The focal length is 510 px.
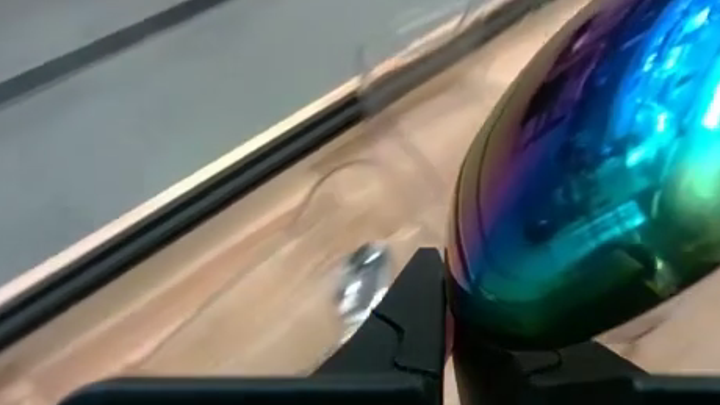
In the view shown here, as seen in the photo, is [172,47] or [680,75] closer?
[680,75]

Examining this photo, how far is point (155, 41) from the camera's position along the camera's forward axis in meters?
1.668

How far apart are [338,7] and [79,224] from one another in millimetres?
1072

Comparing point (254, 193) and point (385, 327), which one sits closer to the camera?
point (385, 327)

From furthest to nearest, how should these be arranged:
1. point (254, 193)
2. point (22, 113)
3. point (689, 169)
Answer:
point (22, 113) > point (254, 193) > point (689, 169)

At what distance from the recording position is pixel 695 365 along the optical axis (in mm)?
353

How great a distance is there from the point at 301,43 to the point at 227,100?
0.329m

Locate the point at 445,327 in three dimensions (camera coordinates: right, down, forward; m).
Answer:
(0.013, 0.019, 0.077)

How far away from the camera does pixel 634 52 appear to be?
0.058m

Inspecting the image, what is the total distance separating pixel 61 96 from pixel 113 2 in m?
0.415

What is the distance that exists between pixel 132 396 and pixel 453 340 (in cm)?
6.2

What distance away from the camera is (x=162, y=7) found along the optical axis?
174.1 cm

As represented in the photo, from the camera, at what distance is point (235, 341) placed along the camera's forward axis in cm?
35.6

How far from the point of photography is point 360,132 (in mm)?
438

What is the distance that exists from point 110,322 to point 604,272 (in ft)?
1.206

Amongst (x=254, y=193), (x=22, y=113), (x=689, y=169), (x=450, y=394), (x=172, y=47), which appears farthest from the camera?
(x=172, y=47)

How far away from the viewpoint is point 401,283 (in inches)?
3.38

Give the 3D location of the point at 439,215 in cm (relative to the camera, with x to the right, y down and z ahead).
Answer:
(6.4, 1.0, 40.3)

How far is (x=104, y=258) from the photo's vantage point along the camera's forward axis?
370mm

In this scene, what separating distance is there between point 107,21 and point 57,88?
304 mm

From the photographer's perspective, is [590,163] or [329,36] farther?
[329,36]

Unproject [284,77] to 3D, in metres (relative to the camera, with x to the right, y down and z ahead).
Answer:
(-0.237, -0.397, 1.610)

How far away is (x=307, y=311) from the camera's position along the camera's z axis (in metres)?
0.366
